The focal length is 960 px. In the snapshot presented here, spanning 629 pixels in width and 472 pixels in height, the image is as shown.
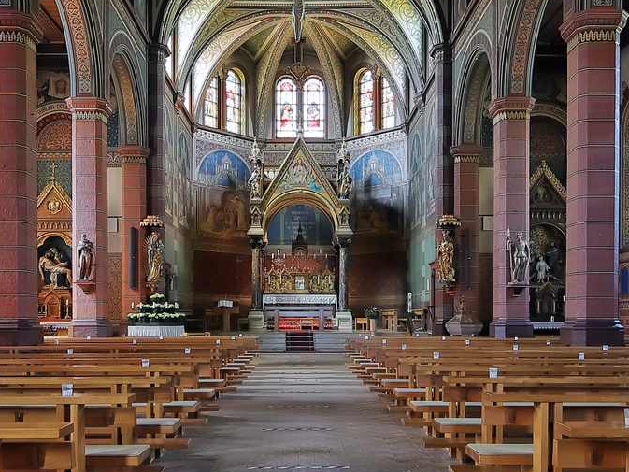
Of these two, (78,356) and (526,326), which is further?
(526,326)

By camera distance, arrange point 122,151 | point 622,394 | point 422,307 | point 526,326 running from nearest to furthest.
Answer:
point 622,394, point 526,326, point 122,151, point 422,307

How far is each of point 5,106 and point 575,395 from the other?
1023 cm

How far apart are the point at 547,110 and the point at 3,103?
17.8m

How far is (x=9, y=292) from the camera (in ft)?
43.7

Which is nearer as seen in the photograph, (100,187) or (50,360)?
(50,360)

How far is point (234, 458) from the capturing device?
755 centimetres

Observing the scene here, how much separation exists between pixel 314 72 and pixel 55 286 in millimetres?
14855

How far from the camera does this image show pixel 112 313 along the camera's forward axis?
23182 mm

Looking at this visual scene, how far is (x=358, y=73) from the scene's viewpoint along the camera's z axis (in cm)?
3756

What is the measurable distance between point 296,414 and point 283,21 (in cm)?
2750

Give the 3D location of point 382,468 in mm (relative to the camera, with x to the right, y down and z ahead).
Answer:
(486, 1652, 7087)

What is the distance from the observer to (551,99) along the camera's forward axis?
27023mm

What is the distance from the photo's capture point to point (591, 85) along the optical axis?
537 inches

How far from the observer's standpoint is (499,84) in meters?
18.3

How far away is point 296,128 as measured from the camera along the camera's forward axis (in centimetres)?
3819

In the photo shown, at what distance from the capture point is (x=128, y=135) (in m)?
23.8

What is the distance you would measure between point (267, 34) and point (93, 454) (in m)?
33.0

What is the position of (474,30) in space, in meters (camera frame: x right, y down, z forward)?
(3.63, -4.68, 21.47)

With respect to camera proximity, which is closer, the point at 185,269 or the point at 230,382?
the point at 230,382

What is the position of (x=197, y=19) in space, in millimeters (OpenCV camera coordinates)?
(-3775, -6997, 30301)

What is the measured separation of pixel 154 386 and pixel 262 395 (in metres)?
5.86

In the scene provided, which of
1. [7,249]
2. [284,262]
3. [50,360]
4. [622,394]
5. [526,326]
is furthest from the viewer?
[284,262]
